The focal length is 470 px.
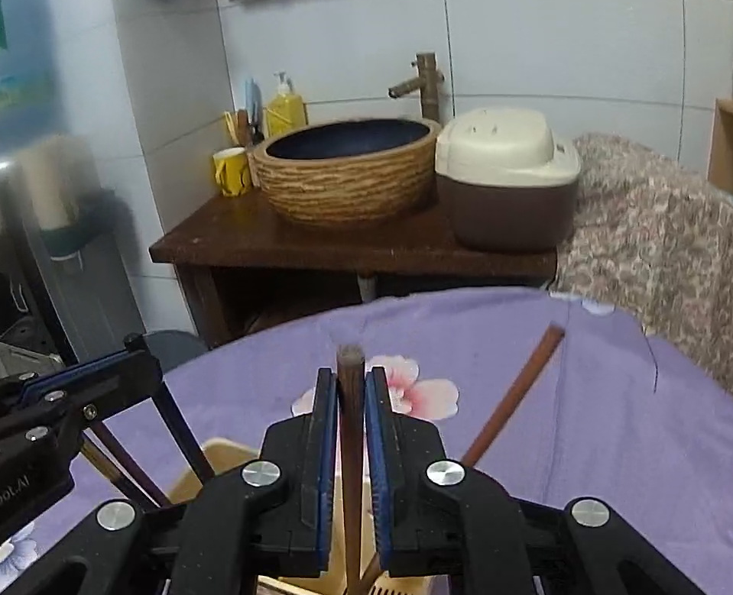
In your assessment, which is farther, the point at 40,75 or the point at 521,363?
the point at 40,75

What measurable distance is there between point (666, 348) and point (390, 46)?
0.899 m

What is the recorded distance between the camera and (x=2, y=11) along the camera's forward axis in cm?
57.5

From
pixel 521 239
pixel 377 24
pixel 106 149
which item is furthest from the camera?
pixel 377 24

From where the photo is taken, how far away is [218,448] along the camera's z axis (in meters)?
0.253

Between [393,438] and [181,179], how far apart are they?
1049mm

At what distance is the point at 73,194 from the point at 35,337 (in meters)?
0.377

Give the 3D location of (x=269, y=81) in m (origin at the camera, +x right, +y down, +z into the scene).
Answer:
(-0.252, -0.562, 1.116)

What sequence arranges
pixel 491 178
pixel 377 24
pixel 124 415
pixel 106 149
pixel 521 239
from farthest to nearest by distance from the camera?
pixel 377 24
pixel 106 149
pixel 521 239
pixel 491 178
pixel 124 415

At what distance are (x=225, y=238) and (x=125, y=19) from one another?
510mm

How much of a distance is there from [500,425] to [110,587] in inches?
6.73

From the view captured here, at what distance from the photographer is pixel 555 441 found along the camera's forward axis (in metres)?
0.400

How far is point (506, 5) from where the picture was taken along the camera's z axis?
34.98 inches

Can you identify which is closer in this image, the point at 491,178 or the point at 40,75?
the point at 491,178

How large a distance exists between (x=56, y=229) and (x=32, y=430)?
2.754ft

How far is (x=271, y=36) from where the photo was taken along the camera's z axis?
1.048m

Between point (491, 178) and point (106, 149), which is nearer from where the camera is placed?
point (491, 178)

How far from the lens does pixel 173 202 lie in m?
0.983

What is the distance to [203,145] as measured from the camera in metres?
1.068

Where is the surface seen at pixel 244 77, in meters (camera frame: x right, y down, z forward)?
(-0.322, -0.583, 1.124)

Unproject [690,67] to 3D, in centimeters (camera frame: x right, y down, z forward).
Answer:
(79.2, -53.3, 83.3)

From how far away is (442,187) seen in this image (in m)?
0.720

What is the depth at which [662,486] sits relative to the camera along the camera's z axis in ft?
1.086
